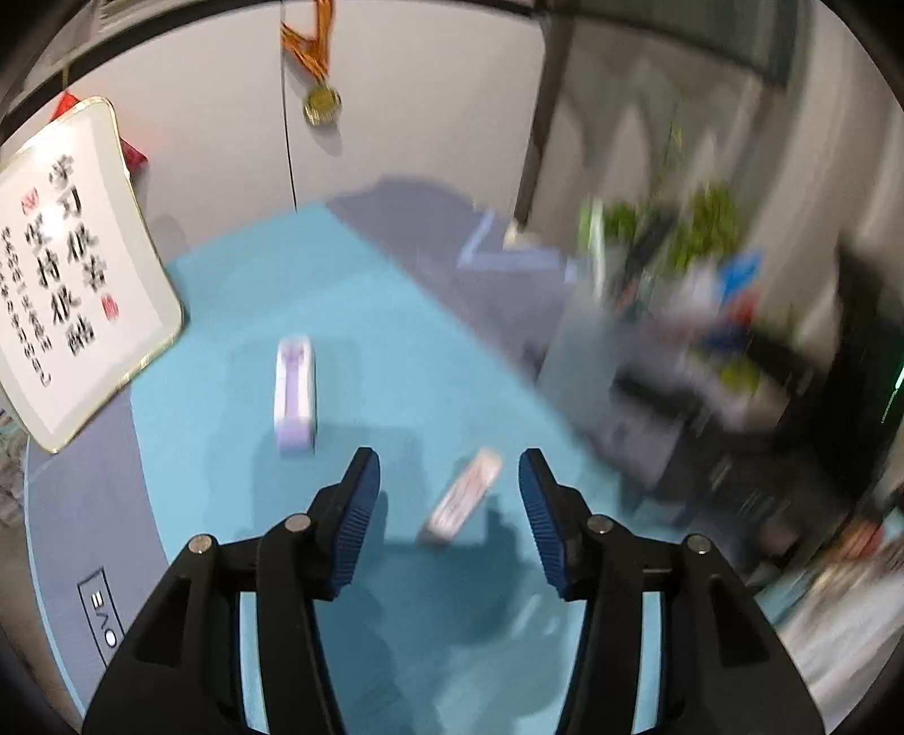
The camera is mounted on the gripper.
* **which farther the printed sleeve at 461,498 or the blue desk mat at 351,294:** The blue desk mat
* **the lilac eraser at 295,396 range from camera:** 18.3 cm
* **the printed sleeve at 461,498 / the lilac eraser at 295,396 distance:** 10.7 cm
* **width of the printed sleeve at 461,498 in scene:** 1.7 cm
